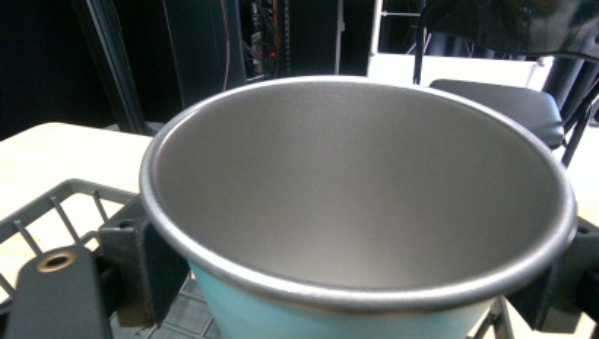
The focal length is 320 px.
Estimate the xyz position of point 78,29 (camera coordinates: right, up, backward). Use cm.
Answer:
(-86.9, 54.9, -122.9)

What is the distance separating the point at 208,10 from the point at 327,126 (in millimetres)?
1304

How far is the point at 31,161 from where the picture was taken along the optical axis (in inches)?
15.76

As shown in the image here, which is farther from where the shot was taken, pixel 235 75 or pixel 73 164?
pixel 235 75

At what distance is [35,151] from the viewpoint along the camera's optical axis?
1.381 feet

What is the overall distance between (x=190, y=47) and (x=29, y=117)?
0.632m

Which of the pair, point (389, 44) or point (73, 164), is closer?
point (73, 164)

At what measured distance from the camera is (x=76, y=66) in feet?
4.082

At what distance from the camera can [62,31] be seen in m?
1.175

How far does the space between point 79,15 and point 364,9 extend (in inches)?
49.65

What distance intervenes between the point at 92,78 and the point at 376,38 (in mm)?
1272

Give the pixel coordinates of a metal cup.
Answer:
(354, 212)

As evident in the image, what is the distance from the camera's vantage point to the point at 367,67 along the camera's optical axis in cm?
163.7

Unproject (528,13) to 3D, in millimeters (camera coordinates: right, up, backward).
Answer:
(498, 339, -688)

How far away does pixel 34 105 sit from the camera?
1127 mm

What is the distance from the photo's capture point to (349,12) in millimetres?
1643

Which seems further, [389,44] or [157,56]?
[389,44]

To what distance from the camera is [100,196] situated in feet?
0.615
